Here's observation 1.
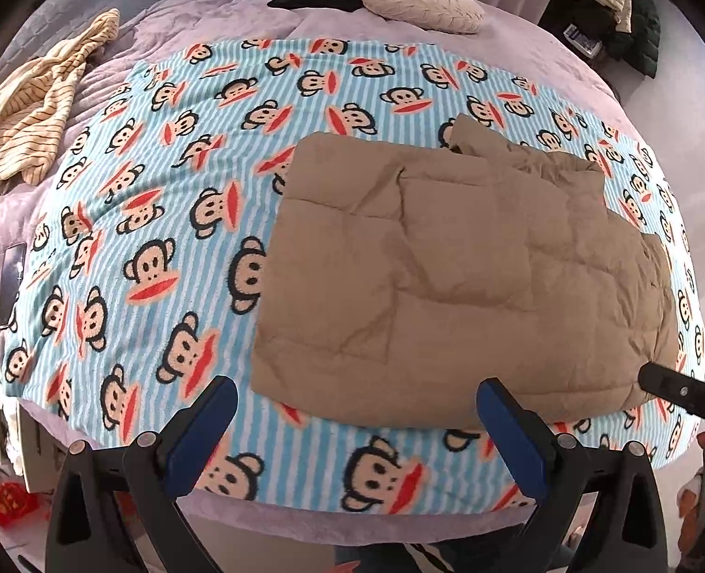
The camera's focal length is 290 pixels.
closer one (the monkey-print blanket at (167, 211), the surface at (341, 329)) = the surface at (341, 329)
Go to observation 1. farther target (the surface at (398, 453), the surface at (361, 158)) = the surface at (361, 158)
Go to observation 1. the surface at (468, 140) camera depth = 30.0 centimetres
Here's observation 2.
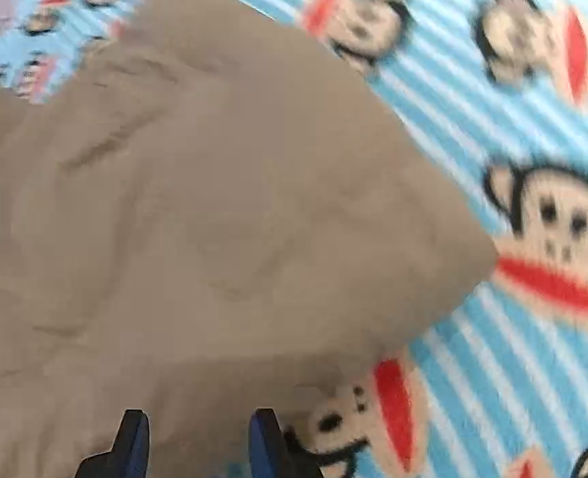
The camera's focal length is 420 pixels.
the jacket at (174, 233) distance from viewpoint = 18.9 centimetres
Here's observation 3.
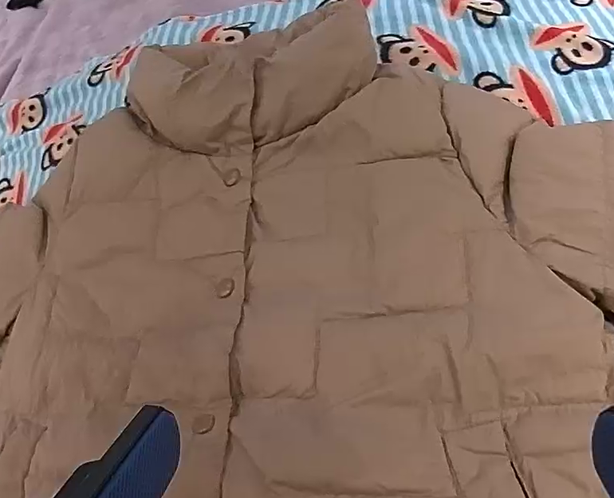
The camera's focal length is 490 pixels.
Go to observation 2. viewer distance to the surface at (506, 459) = 13.6 centimetres
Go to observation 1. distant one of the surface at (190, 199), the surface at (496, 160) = the surface at (190, 199)
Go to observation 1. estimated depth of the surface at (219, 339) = 25.0 centimetres
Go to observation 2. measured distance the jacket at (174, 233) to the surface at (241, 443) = 9.8 centimetres
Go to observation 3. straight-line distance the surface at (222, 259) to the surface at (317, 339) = 10.3 centimetres
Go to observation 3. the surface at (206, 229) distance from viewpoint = 39.3 centimetres
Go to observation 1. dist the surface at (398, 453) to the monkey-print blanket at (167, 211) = 37.1 centimetres
